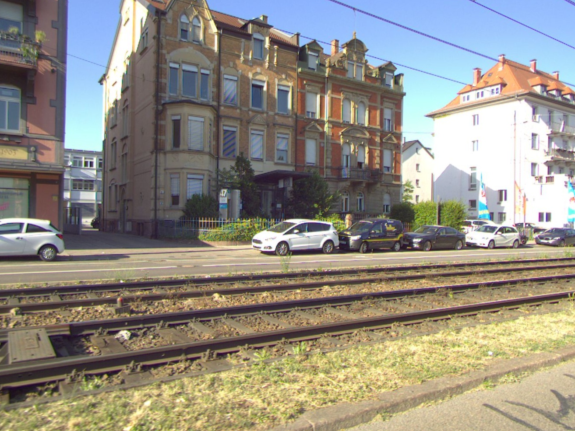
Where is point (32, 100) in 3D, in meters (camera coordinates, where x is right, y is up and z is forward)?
(-11.53, 4.98, 18.41)

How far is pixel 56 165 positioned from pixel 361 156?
87.5ft

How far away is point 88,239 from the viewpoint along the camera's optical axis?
2285 centimetres

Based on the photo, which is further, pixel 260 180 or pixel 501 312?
pixel 260 180

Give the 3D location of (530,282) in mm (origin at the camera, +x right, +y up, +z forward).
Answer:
(5919, -1587, 11262)

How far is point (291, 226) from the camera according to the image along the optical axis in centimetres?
2146

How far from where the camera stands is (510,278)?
11.1 metres

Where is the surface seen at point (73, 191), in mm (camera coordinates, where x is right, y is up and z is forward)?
(-32252, 3403, 61963)

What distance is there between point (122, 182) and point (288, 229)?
1773cm

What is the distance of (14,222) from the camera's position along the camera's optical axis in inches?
575

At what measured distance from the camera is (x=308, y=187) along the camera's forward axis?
3029 cm

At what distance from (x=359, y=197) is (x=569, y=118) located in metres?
39.3

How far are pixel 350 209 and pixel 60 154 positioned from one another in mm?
22883

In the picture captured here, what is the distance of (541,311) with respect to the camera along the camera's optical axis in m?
6.92

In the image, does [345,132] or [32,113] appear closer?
[32,113]

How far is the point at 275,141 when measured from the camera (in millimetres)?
33528

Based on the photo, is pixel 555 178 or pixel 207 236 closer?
pixel 207 236

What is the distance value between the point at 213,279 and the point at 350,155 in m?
29.7

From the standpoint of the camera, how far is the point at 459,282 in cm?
990

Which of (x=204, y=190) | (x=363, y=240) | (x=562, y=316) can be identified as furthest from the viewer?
(x=204, y=190)

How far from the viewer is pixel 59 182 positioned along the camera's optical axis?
18988 mm

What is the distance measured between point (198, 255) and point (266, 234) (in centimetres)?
418

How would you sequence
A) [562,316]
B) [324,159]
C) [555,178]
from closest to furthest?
[562,316]
[324,159]
[555,178]
